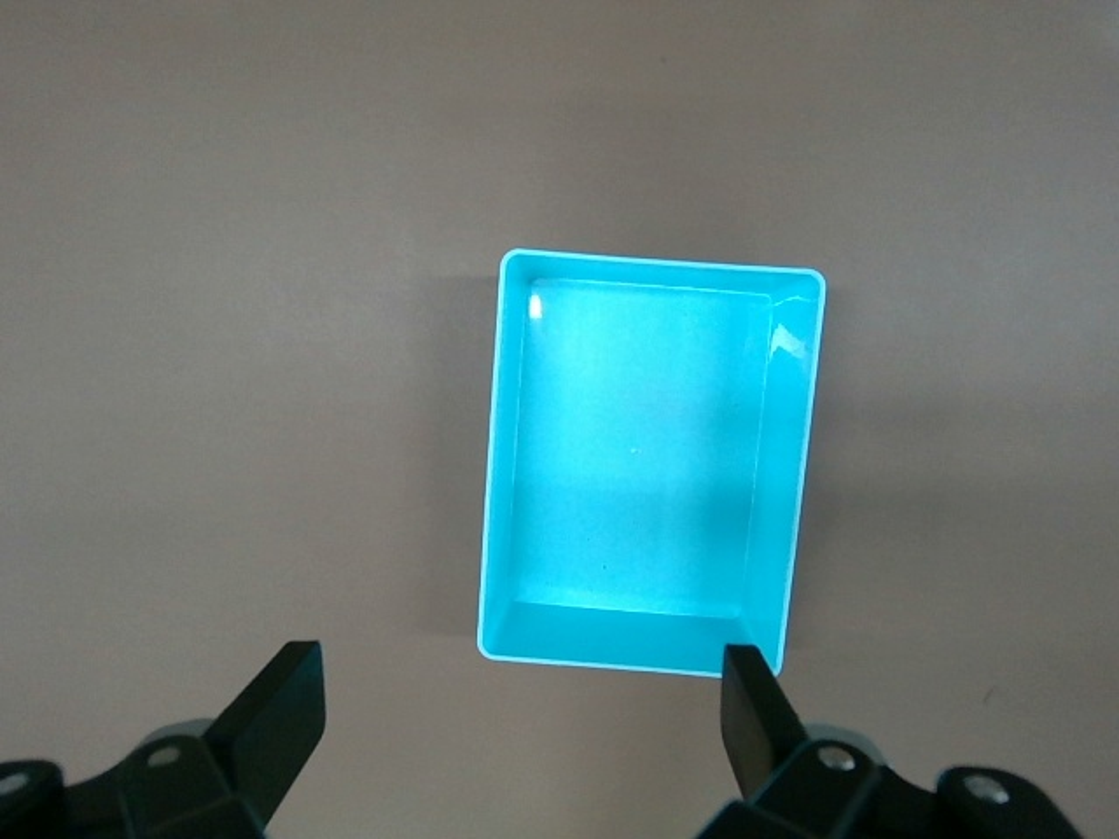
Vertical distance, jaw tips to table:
18.0 in
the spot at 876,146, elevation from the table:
0.0 in
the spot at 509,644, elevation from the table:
3.2 in
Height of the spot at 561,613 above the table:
0.7 in
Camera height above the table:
24.2 in
